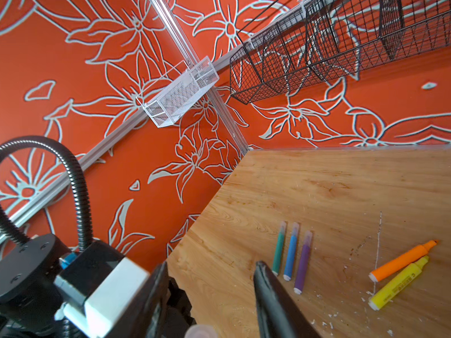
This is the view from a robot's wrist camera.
Prompt: Please say which way the orange pen at [384, 271] must be moved horizontally for it to be centred in this photo.
Response: left

Prompt: From the gripper, is the purple marker pen at [305, 256] toward the right or left edge of the image?
Response: right

Prompt: In the photo, is the purple marker pen at [305, 256] further right or further left than the yellow pen at [412, 271]?
Response: left

Prompt: To end up at the orange pen at [384, 271], should the blue marker pen at [289, 263] be nudged left or right?
Response: right

Prompt: moving the gripper 8.4 cm forward: do the fingertips end up past the orange pen at [384, 271]? (Y/N)
Response: N

